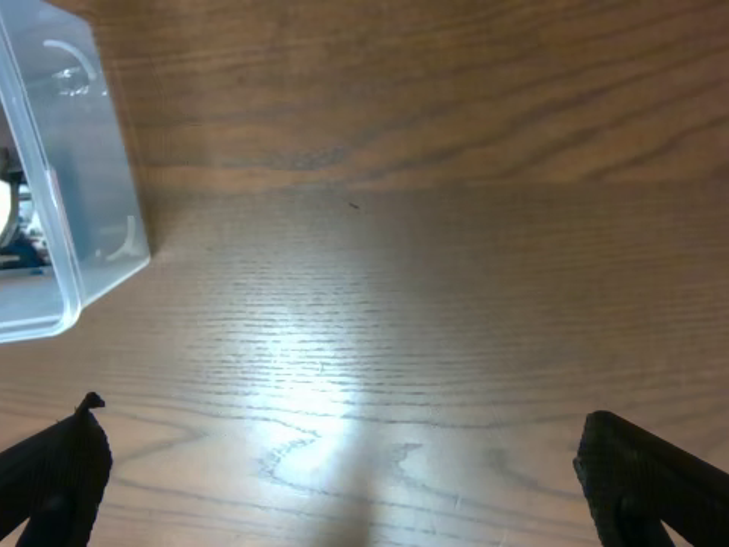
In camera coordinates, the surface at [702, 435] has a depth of 32.2 cm.
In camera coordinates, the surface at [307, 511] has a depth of 38.0 cm.
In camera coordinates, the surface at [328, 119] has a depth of 29.6 cm.
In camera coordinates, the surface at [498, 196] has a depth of 29.7 cm.
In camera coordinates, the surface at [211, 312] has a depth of 34.2 cm.
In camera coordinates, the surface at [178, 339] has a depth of 35.2 cm.
